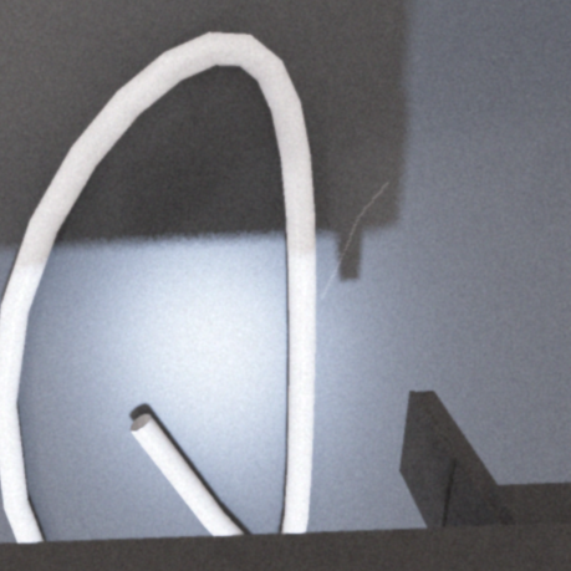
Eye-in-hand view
how far r the fingers from the surface at (x=51, y=246)
(Unit: centimeters) Roughly is fine. Leave out the unit.
=> 6
